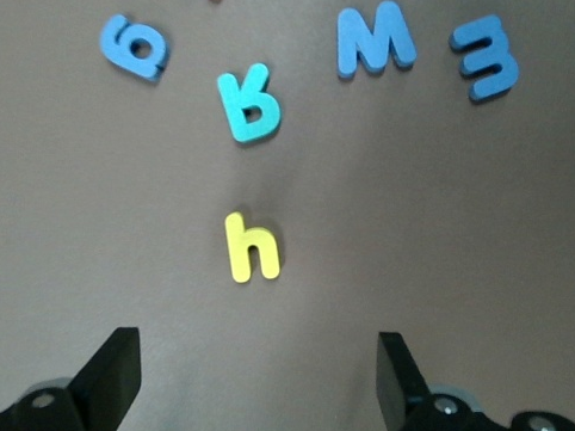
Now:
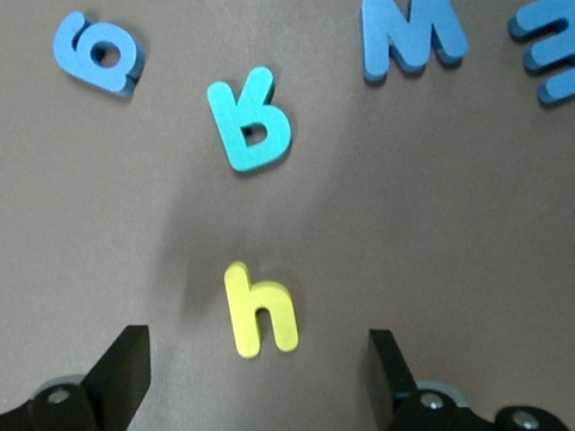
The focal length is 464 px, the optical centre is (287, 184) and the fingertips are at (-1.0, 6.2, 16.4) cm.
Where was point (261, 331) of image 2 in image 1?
[251, 263]
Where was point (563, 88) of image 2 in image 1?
[488, 89]
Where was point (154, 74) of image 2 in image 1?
[177, 65]
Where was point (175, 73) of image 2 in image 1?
[193, 65]
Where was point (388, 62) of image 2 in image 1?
[356, 64]
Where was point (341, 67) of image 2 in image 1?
[321, 66]
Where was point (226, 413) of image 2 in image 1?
[223, 325]
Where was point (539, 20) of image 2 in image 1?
[471, 37]
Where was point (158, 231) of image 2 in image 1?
[175, 185]
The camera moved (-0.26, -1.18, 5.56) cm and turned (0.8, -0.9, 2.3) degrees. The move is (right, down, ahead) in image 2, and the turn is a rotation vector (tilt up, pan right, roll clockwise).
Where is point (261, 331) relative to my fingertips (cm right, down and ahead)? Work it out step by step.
Same point in image 1: (251, 263)
Lens distortion: small
Corrected for the turn = (251, 263) rotated by (-0.8, 0.9, -2.3) degrees = (262, 271)
Disparity in y = 271 - 331 = -60 px
Pixels from centre = 271 - 184 = 87 px
Depth = (focal length * move down - pixels from centre * move ahead) / disparity = (464 * (-1.18) - 87 * 5.56) / (-60) = (-547.52 - 483.72) / (-60) = -1031.24 / (-60) = 17.2 cm
Right of the camera = (x - centre x) * depth / focal length = (261 - 287) * 17.2 / 464 = -1.0 cm
Down from the camera = (y - centre y) * depth / focal length = (331 - 184) * 17.2 / 464 = 5.4 cm
Offset = (right, down, depth) - fingertips = (-1.0, 5.4, 17.2) - (-1.0, 6.2, 16.4) = (0.0, -0.8, 0.8) cm
Would closing now pinch that exact spot? maybe
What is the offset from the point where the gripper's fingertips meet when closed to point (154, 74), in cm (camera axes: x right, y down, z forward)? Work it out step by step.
Same point in image 1: (177, 65)
Lens distortion: small
Corrected for the turn = (177, 65) rotated by (-0.8, 0.9, -2.3) degrees = (181, 77)
Disparity in x = 181 - 154 = 27 px
Pixels from centre = 181 - 287 = -106 px
Depth = (focal length * move right - pixels from centre * move ahead) / disparity = (464 * (-0.26) - (-106) * 5.56) / 27 = (-120.64 - (-589.36)) / 27 = 468.72 / 27 = 17.4 cm
Right of the camera = (x - centre x) * depth / focal length = (154 - 287) * 17.4 / 464 = -5.0 cm
Down from the camera = (y - centre y) * depth / focal length = (74 - 184) * 17.4 / 464 = -4.1 cm
Offset = (right, down, depth) - fingertips = (-5.0, -4.1, 17.4) - (-1.0, 6.2, 16.4) = (-4.0, -10.3, 1.0) cm
Would closing now pinch that exact spot? no
